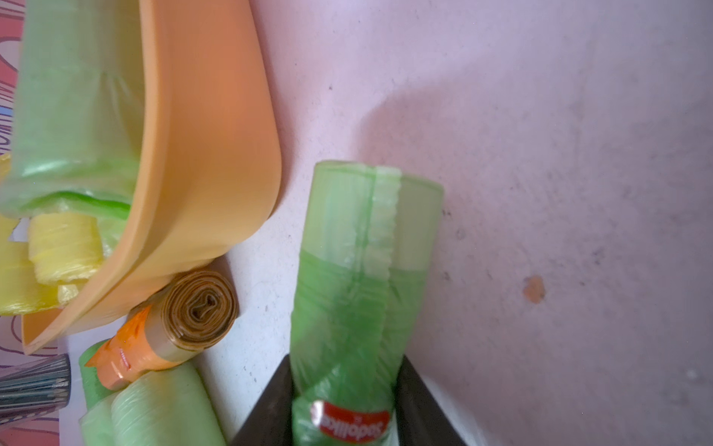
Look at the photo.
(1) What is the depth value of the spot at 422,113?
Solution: approx. 105 millimetres
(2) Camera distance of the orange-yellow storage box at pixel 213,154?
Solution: approx. 94 millimetres
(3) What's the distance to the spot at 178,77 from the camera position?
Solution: approx. 83 millimetres
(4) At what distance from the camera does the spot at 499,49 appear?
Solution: approx. 92 millimetres
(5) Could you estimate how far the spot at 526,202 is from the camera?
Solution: approx. 87 millimetres
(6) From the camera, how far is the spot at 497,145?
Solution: approx. 91 millimetres
